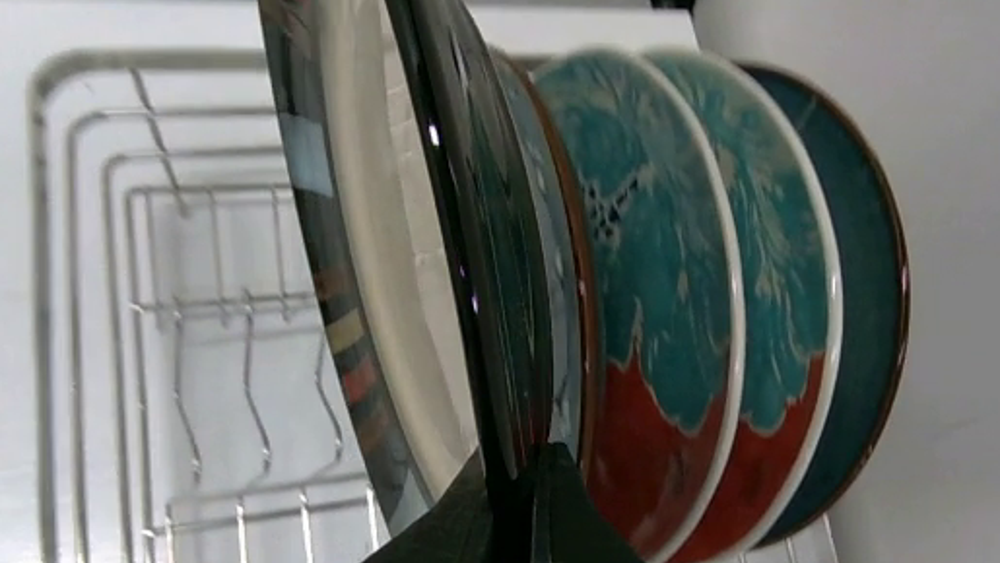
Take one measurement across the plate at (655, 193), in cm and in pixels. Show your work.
True size ≈ 17.6 cm
Edge pixels: (621, 54), (685, 537)
Apparent size = √((685 − 621)² + (537 − 54)²) = 487 px
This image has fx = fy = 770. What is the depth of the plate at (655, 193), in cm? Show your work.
Depth = focal length × true size / apparent size = 770 × 17.6 / 487 = 27.8 cm
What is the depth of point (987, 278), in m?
0.350
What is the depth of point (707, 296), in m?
0.258
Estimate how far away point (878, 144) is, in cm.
40.7
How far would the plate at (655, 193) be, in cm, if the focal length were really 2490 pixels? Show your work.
Depth = focal length × true size / apparent size = 2490 × 17.6 / 487 = 90.0 cm
